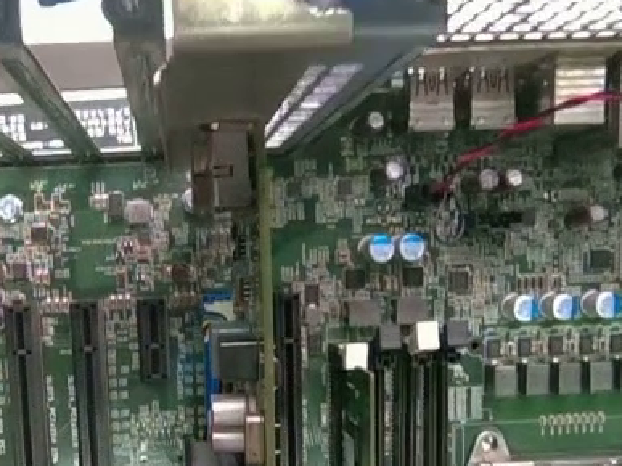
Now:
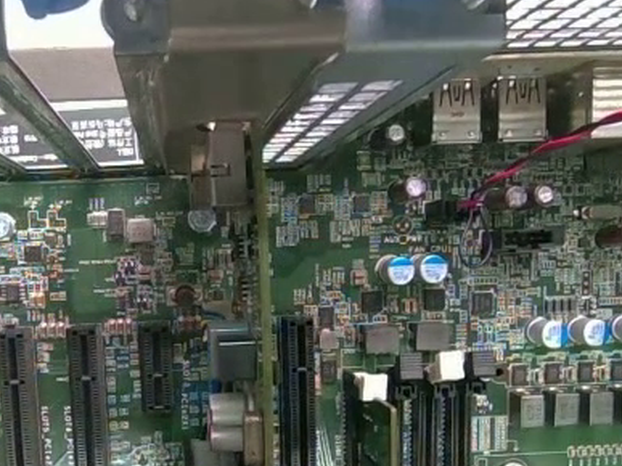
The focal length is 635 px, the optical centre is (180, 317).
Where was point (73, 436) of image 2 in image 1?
[76, 404]
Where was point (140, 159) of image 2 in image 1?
[138, 146]
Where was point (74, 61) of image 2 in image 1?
[79, 46]
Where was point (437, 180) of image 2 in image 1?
[416, 165]
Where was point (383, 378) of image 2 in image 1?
[363, 347]
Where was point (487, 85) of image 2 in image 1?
[460, 76]
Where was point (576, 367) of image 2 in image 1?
[547, 340]
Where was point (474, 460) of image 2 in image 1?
[452, 428]
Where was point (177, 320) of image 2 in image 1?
[173, 296]
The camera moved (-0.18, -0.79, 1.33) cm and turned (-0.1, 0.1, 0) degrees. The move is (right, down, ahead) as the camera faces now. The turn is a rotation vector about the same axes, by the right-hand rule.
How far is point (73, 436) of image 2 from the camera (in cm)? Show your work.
In image 1: (76, 404)
Lens distortion: small
Corrected for the turn = (76, 404) rotated by (0.1, -0.1, 0) degrees = (75, 403)
Disparity in y = 403 - 436 = -33 px
Pixels from centre = 403 - 317 = 86 px
Depth = (focal length * move down - pixels from centre * move ahead) / disparity = (635 * (-0.79) - 86 * 1.33) / (-33) = (-501.65 - 114.38) / (-33) = -616.03 / (-33) = 18.7 cm
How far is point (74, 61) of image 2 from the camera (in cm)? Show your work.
In image 1: (79, 46)
Lens distortion: small
Corrected for the turn = (79, 46) rotated by (0.1, -0.1, 0) degrees = (78, 45)
Disparity in y = 45 - 61 = -16 px
Pixels from centre = 45 - 317 = -272 px
Depth = (focal length * move down - pixels from centre * move ahead) / disparity = (635 * (-0.79) - (-272) * 1.33) / (-16) = (-501.65 - (-361.76)) / (-16) = -139.89 / (-16) = 8.7 cm
